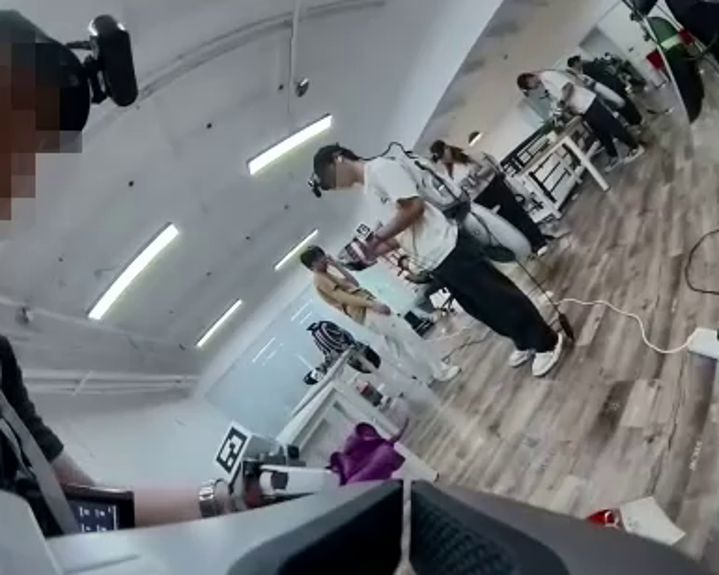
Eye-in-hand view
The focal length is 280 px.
**Question:** Could you estimate how far pixel (477, 178) is from the camera? A rough figure will do.
**Answer:** 2.3m

**Question:** how far past pixel (350, 448) is pixel (510, 372), depth-wise
A rough figure will do.
**Answer:** 1.2m

**Question:** How far back from the lens is pixel (576, 271)? A rough figure will do.
**Answer:** 1.7m

**Question:** Say the depth of pixel (195, 504). A rough figure will do.
**Answer:** 0.3m

**Question:** Give me the range from the camera to pixel (473, 428). A rough figure will do.
**Answer:** 1.3m

**Question:** Quick one: depth of pixel (320, 325)? A rough figure will do.
**Answer:** 2.8m

**Question:** What is the Euclidean distance between pixel (576, 271) and pixel (350, 448)? A rough figure will do.
**Answer:** 2.1m

